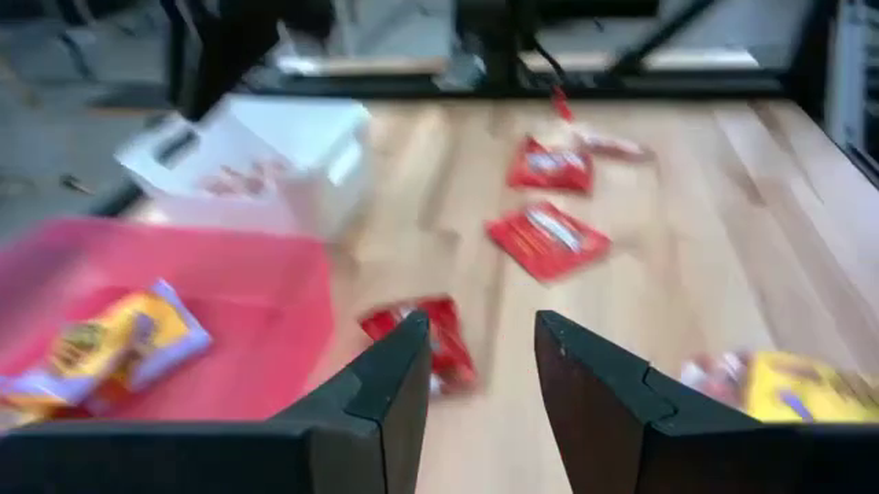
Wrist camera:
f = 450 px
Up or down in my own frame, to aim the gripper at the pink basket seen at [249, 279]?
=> Down
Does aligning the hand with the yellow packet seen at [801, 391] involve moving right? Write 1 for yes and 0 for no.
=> 1
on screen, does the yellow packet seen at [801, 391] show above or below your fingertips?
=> Below
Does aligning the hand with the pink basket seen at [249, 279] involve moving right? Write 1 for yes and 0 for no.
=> 0
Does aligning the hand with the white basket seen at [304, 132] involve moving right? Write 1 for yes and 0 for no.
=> 0
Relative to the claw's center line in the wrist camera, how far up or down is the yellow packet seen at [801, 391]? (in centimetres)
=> Down 10.1 cm
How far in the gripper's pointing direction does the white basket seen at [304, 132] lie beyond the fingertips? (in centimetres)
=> About 38.5 cm
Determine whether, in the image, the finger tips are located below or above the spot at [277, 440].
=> Above
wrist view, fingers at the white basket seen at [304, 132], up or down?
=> Up
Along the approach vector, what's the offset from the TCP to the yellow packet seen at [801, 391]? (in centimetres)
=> About 10.7 cm
